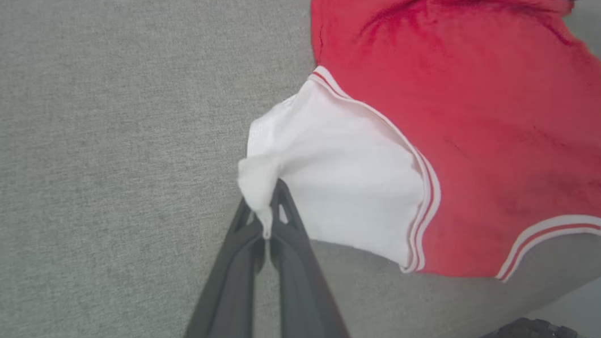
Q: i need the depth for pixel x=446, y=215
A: approximately 20.5cm
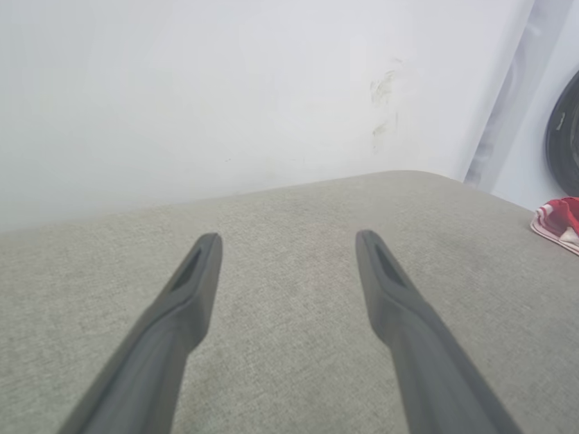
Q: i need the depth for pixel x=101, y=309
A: approximately 20.5cm
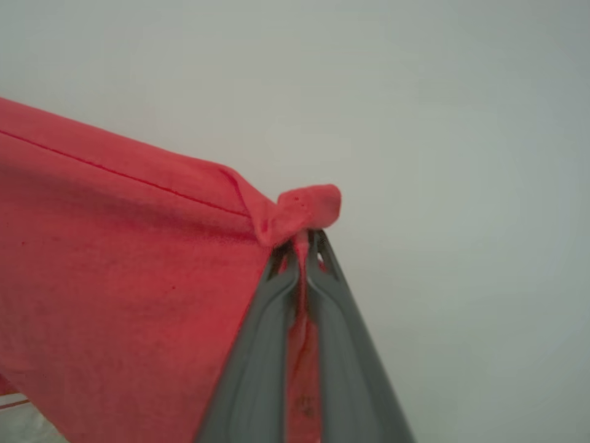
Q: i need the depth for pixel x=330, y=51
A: approximately 23.8cm
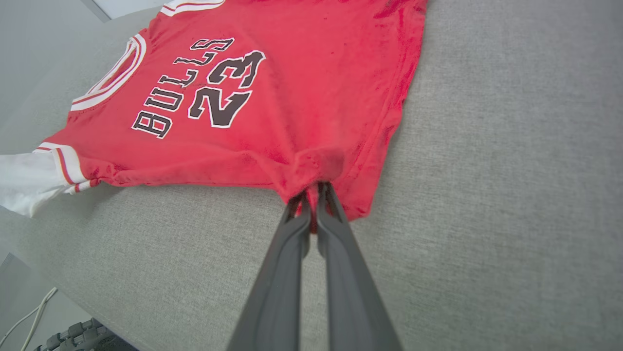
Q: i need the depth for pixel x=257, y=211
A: approximately 18.9cm
